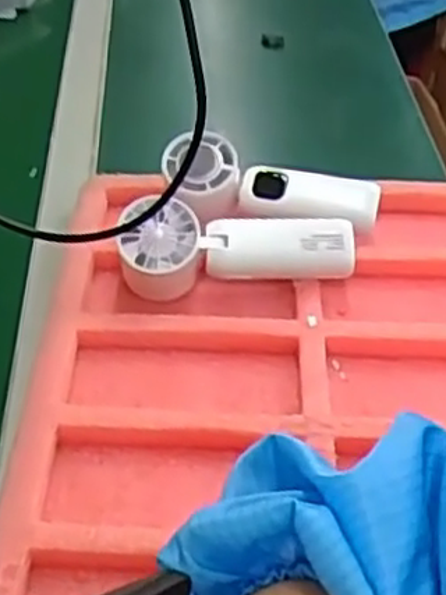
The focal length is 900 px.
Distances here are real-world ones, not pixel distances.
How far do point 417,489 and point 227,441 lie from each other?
0.191 meters

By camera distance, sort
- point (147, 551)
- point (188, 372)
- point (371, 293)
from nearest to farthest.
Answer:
point (147, 551) < point (188, 372) < point (371, 293)

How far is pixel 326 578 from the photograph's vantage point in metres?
0.309

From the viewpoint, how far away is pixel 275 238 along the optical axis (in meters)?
0.588

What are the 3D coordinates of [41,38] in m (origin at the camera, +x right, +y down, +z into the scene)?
(-0.196, -0.279, 0.989)

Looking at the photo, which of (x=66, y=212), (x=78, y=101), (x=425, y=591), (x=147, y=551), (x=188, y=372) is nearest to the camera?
(x=425, y=591)

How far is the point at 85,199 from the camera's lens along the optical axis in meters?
0.686

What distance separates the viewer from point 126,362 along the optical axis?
0.566 m

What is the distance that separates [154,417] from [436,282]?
0.774ft

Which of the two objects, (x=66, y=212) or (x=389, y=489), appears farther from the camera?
(x=66, y=212)

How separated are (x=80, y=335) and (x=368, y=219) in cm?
22.0

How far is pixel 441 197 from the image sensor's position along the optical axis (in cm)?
69.0

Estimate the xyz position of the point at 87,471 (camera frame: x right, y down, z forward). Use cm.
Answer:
(-7.6, 9.7, 49.9)

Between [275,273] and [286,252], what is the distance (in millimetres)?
16

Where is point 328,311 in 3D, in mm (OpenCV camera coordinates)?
(72, 10, 617)

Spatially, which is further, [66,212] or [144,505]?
[66,212]

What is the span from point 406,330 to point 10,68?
555 millimetres

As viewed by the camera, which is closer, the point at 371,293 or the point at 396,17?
the point at 371,293

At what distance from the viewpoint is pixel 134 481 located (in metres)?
0.493

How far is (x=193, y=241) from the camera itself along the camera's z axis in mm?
575

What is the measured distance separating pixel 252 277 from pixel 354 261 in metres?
0.071

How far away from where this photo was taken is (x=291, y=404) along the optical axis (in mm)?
536

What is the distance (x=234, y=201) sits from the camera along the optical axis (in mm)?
631
